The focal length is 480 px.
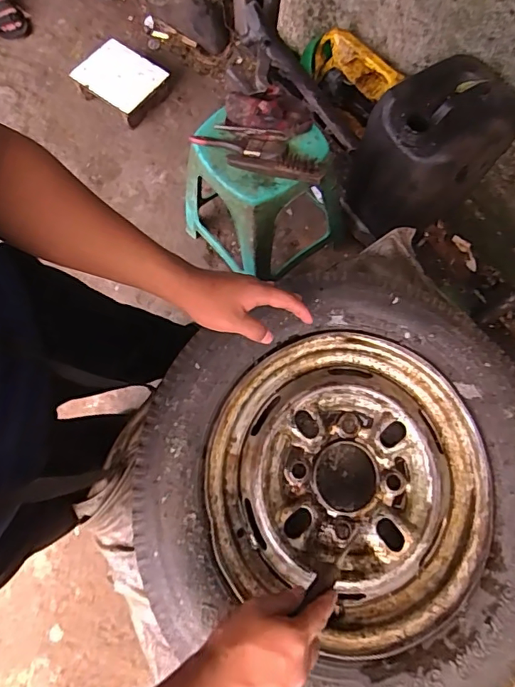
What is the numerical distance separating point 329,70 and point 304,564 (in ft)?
3.624

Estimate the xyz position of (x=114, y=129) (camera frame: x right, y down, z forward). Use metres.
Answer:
(-0.439, -0.663, 1.408)

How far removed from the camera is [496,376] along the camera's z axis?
1.965 ft

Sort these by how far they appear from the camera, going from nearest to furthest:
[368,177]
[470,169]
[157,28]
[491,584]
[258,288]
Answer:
[258,288] < [491,584] < [470,169] < [368,177] < [157,28]

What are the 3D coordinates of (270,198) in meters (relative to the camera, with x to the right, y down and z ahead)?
(0.027, -0.285, 0.902)

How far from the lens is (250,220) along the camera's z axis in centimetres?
96.5

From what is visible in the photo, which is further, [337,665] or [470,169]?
[470,169]

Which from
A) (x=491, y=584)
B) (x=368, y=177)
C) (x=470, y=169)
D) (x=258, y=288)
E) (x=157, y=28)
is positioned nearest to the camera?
(x=258, y=288)

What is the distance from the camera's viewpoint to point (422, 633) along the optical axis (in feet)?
1.902

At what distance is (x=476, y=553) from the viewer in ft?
1.934

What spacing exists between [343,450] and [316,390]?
142 millimetres

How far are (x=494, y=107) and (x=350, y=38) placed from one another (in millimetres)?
421

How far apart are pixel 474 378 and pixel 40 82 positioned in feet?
5.138

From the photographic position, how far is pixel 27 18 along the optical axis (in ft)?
4.813

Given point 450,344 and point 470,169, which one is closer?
point 450,344

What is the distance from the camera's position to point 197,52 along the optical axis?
1363 mm

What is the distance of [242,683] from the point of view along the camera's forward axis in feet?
1.490

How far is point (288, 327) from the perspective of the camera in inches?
24.79

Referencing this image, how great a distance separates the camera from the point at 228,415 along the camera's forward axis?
0.632m

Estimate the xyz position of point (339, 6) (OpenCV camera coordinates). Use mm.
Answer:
(215, -884, 1097)

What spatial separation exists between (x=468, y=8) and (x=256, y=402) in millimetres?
856

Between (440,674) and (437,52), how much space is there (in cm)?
106.9

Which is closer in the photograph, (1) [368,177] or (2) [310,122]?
(2) [310,122]
